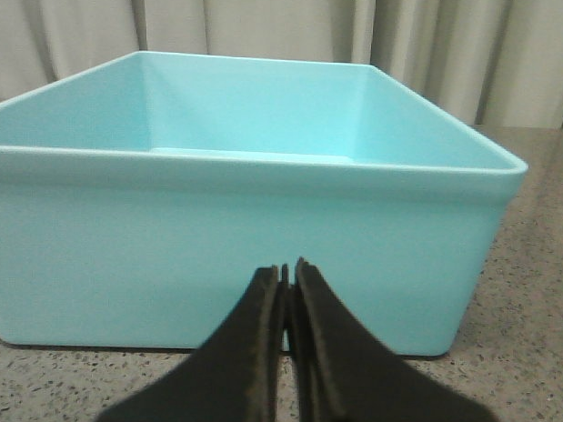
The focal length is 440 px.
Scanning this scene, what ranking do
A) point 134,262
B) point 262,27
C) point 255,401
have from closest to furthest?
point 255,401 → point 134,262 → point 262,27

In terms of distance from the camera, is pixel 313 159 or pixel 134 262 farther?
pixel 313 159

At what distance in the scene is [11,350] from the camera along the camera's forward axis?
214 millimetres

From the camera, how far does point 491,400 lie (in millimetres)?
203

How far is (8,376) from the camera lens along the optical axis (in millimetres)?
200

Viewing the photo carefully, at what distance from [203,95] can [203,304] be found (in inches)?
12.14

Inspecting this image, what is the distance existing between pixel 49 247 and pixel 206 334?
0.254 ft

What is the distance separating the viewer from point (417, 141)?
0.275m

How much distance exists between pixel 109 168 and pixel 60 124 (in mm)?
144

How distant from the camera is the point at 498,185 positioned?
0.562 feet

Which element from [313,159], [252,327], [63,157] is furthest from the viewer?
[313,159]

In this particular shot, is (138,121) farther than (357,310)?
Yes

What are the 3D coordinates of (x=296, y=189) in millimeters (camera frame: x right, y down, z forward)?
(6, -8, 172)

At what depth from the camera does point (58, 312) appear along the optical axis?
20.4cm

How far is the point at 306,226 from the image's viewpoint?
0.594 feet

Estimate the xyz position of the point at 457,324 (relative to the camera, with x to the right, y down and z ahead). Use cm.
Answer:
(8.3, 5.3, 21.3)

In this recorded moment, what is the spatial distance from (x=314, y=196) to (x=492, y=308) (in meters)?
0.154

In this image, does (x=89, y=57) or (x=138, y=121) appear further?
(x=89, y=57)

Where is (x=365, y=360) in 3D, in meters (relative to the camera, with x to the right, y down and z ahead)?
(0.014, 0.024, 0.074)

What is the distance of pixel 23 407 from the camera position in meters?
0.186

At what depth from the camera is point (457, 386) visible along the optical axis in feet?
0.685

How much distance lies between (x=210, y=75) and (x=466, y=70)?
405 millimetres

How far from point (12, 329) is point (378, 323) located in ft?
0.551
